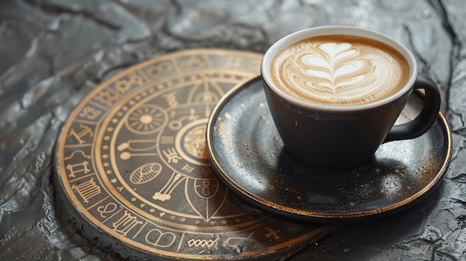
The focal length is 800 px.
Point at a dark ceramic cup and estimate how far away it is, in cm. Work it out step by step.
Position in the image: (345, 123)
Endpoints: (272, 115), (439, 106)
Apparent size = √((439 − 272)² + (115 − 106)²) = 167 px
Physical size ≈ 10.1 cm
Depth = focal length × physical size / apparent size = 800 × 10.1 / 167 = 48.4 cm
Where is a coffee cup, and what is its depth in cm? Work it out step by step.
Position in the image: (342, 94)
Endpoints: (263, 87), (439, 100)
Apparent size = √((439 − 263)² + (100 − 87)²) = 176 px
Physical size ≈ 10.8 cm
Depth = focal length × physical size / apparent size = 800 × 10.8 / 176 = 49.1 cm
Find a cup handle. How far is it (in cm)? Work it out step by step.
Position in the image: (423, 114)
Endpoints: (403, 139), (435, 84)
Apparent size = √((435 − 403)² + (139 − 84)²) = 64 px
Physical size ≈ 4.0 cm
Depth = focal length × physical size / apparent size = 800 × 4.0 / 64 = 50.0 cm
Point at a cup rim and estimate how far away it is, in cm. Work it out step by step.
Position in the image: (336, 31)
Endpoints: (260, 62), (417, 68)
Apparent size = √((417 − 260)² + (68 − 62)²) = 157 px
Physical size ≈ 10.0 cm
Depth = focal length × physical size / apparent size = 800 × 10.0 / 157 = 51.0 cm
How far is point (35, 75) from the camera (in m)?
0.633
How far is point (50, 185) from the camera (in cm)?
53.5
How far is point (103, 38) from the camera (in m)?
0.677
